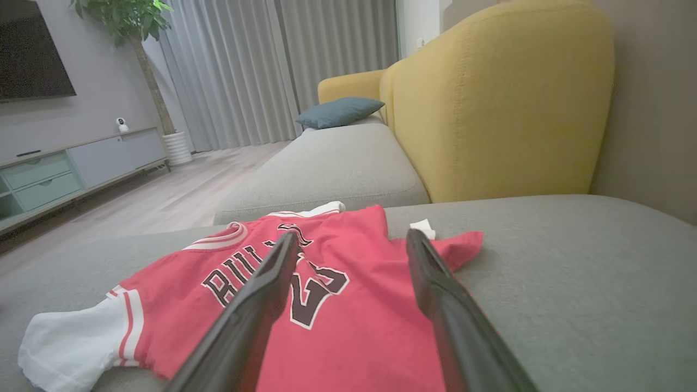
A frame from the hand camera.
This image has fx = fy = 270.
(1) Taking 4 cm as the threshold, is the surface at (x=258, y=320) beyond it from the camera?
Solution: Yes.
(2) How far off is the surface at (x=558, y=153) from whoever took this picture? Round it.
Solution: 51 cm.
(3) Need depth of the surface at (x=213, y=35) from the camera. Round it.
Solution: 329 cm.
(4) What's the distance to the surface at (x=343, y=310) from the camera position? Round it.
Solution: 24 cm.
